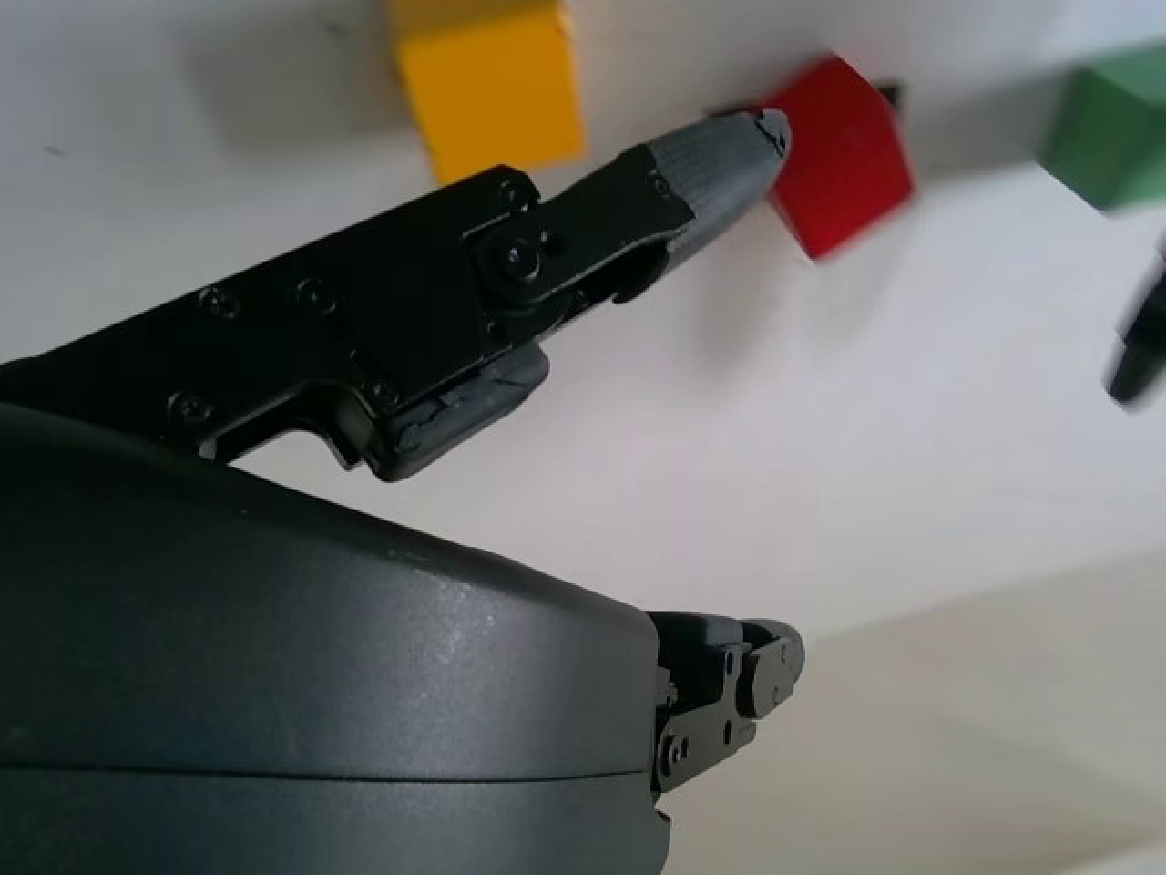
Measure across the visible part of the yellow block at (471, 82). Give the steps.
Physical size ≈ 4.8 cm
Edge pixels: (408, 93), (571, 67)
Apparent size = √((571 - 408)² + (93 - 67)²) = 165 px
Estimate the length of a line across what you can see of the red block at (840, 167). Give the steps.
Physical size ≈ 6.2 cm
Edge pixels: (785, 87), (876, 219)
Apparent size = √((876 - 785)² + (219 - 87)²) = 160 px
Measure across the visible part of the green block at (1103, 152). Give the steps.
Physical size ≈ 6.0 cm
Edge pixels: (1103, 61), (1103, 208)
Apparent size = 208 - 61 = 147 px
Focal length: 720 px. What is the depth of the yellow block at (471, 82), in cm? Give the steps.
Depth = focal length × physical size / apparent size = 720 × 4.8 / 165 = 20.9 cm
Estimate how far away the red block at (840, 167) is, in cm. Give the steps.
Depth = focal length × physical size / apparent size = 720 × 6.2 / 160 = 27.9 cm
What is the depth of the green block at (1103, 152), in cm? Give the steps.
Depth = focal length × physical size / apparent size = 720 × 6.0 / 147 = 29.4 cm
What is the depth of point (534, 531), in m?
0.470
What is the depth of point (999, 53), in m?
0.292
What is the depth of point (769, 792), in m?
0.711
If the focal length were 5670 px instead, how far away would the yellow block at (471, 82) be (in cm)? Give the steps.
Depth = focal length × physical size / apparent size = 5670 × 4.8 / 165 = 164.9 cm
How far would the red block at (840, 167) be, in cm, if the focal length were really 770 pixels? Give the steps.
Depth = focal length × physical size / apparent size = 770 × 6.2 / 160 = 29.8 cm
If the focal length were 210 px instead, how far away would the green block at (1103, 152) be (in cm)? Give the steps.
Depth = focal length × physical size / apparent size = 210 × 6.0 / 147 = 8.6 cm
